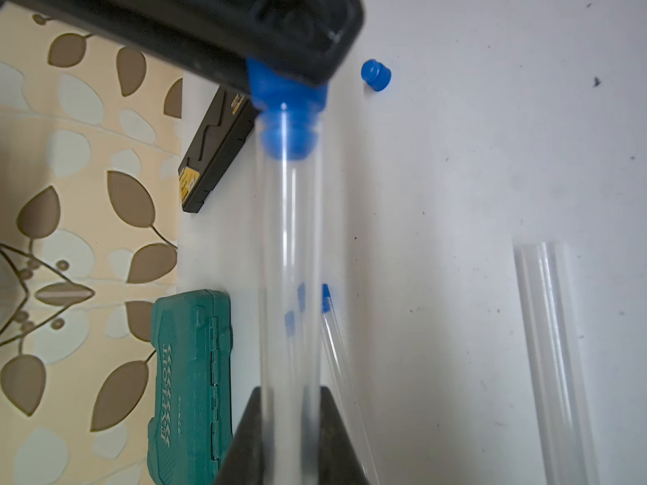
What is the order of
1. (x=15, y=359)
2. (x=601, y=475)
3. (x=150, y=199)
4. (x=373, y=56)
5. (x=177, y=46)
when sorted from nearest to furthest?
(x=177, y=46) < (x=601, y=475) < (x=373, y=56) < (x=15, y=359) < (x=150, y=199)

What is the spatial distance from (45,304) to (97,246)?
0.110 metres

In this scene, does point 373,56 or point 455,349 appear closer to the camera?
point 455,349

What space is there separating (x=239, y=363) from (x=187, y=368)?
0.060 m

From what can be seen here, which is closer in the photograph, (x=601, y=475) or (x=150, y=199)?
(x=601, y=475)

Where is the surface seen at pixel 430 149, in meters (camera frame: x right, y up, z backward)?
(0.067, 0.056, -0.190)

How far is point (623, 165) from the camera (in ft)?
0.437

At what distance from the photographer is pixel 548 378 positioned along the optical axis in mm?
144

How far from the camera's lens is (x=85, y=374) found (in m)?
0.416

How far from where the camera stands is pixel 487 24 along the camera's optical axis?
6.78 inches

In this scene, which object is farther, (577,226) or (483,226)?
(483,226)

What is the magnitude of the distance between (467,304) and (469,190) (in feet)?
0.201

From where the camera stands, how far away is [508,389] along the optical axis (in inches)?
6.04

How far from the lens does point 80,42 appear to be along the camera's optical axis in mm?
467

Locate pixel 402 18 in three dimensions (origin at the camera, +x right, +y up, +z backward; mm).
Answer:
(55, 153, -212)

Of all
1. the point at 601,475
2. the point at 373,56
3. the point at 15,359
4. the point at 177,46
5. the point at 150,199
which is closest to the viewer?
the point at 177,46

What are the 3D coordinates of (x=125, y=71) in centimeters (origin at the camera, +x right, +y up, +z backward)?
(-39.5, 31.9, -51.4)

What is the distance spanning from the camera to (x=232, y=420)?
0.329 m

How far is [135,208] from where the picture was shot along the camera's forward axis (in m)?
0.500

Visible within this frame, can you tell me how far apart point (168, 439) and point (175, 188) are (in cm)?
42.3

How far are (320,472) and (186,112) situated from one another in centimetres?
62.0

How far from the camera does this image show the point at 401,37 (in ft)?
0.691

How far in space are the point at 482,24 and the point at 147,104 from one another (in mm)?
600
